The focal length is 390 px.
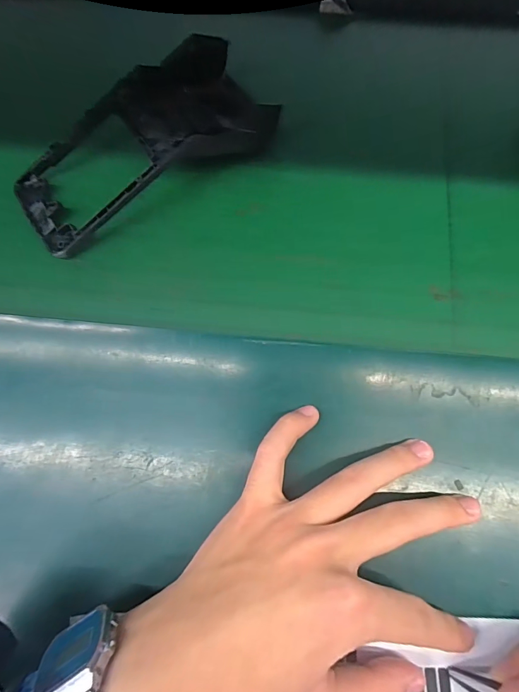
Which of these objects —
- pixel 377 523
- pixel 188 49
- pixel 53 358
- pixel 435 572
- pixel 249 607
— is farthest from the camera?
pixel 188 49

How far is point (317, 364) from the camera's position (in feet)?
0.748

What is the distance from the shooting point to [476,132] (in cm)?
28.9

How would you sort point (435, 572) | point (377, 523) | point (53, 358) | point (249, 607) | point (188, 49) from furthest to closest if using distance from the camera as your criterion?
point (188, 49)
point (53, 358)
point (435, 572)
point (377, 523)
point (249, 607)

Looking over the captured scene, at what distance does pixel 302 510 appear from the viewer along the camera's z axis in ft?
0.618

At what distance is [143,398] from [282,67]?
30.1 cm

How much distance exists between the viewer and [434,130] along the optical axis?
0.294m

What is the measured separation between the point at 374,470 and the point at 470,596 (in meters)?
0.087

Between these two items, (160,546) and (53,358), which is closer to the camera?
(160,546)

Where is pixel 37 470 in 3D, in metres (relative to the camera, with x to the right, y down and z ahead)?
(-0.126, 0.071, 0.222)

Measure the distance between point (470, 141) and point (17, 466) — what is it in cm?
37.1

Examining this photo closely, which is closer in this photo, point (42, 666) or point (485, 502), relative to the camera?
point (42, 666)

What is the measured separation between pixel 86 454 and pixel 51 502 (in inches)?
1.31

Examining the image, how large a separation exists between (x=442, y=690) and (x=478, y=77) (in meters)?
0.416

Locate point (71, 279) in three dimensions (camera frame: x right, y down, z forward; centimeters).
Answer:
(-12.2, -4.3, 25.4)

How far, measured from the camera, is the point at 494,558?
0.209 m

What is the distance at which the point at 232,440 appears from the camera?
0.225 metres

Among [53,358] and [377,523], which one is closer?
[377,523]

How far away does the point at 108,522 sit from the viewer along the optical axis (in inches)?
8.55

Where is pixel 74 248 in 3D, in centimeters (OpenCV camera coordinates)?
(-12.4, -6.5, 26.1)

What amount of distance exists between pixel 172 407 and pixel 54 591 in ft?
0.393

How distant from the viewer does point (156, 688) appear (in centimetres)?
15.1

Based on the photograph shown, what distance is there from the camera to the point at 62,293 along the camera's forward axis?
0.247 metres
